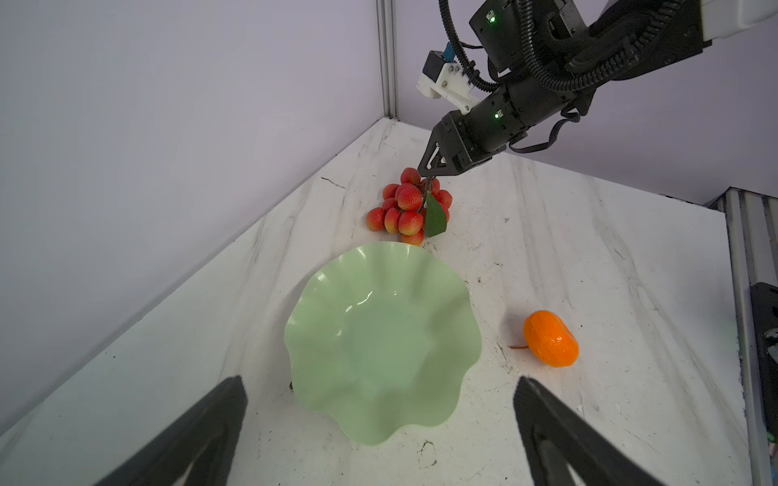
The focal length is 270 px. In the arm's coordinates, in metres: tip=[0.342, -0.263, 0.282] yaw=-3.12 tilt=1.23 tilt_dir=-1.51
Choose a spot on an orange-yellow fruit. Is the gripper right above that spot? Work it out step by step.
Orange-yellow fruit: at (552, 343)
Spot straight below the gripper: (406, 478)
Gap right in the image ≈ 0.171 m
Gap up in the image ≈ 0.104 m
Image right, in the arm's axes = (cos(yaw), sin(yaw)) = (cos(-3.12), sin(-3.12)) = (-1.000, -0.022)
Image up, in the arm's axes = (-sin(yaw), cos(yaw)) = (0.022, -1.000)
Move = gap right · image right + gap up · image up = 0.171 · (-1.000, -0.022) + 0.104 · (0.022, -1.000) = (-0.169, -0.108) m
New position = tip + move = (0.342, -0.263) + (-0.169, -0.108) = (0.173, -0.371) m
Length of the move = √((-0.169)² + (-0.108)²) = 0.201 m
Lined up (within 0.02 m)? 0.201 ≥ 0.02, so no
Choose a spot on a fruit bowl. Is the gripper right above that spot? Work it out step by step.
Fruit bowl: at (382, 335)
Spot straight below the gripper: (406, 478)
Gap right in the image ≈ -0.024 m
Gap up in the image ≈ 0.142 m
Image right, in the arm's axes = (cos(yaw), sin(yaw)) = (cos(-3.12), sin(-3.12)) = (-1.000, -0.022)
Image up, in the arm's axes = (-sin(yaw), cos(yaw)) = (0.022, -1.000)
Move = gap right · image right + gap up · image up = -0.024 · (-1.000, -0.022) + 0.142 · (0.022, -1.000) = (0.027, -0.141) m
New position = tip + move = (0.342, -0.263) + (0.027, -0.141) = (0.369, -0.404) m
Length of the move = √(0.027² + (-0.141)²) = 0.144 m
Lined up (within 0.02 m)? 0.144 ≥ 0.02, so no
